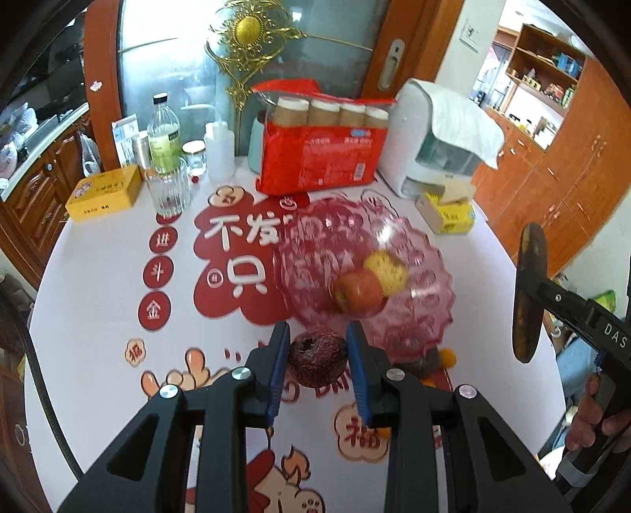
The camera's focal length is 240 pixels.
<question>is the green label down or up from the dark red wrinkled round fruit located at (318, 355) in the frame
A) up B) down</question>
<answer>A) up</answer>
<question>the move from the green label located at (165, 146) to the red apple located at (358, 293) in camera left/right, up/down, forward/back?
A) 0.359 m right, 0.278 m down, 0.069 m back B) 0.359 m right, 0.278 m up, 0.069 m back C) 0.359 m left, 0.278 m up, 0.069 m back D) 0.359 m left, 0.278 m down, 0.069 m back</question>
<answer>A) 0.359 m right, 0.278 m down, 0.069 m back</answer>
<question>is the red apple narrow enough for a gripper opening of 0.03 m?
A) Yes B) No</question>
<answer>B) No</answer>
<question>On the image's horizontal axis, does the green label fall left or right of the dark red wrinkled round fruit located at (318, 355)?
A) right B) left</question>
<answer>B) left</answer>
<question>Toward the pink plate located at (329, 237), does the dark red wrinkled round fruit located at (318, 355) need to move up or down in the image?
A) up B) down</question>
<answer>A) up</answer>
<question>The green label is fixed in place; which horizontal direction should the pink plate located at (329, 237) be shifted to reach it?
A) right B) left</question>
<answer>B) left</answer>
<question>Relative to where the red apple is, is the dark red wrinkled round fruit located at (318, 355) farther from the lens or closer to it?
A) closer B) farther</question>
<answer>A) closer</answer>
